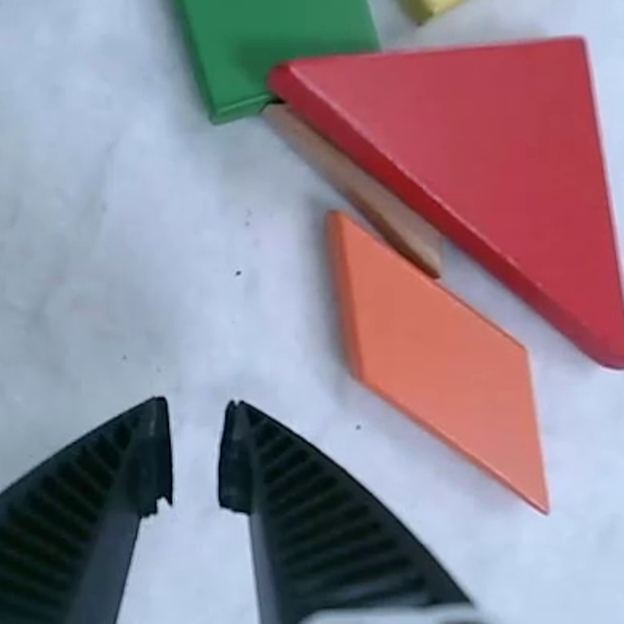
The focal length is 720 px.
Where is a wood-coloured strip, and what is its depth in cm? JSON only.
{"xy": [353, 195], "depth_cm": 14.4}
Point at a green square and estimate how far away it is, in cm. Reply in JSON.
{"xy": [268, 11], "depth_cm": 13.7}
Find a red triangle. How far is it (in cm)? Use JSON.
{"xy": [479, 154], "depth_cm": 13.7}
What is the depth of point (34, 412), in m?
0.146
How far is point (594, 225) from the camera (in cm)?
14.3
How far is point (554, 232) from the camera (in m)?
0.141
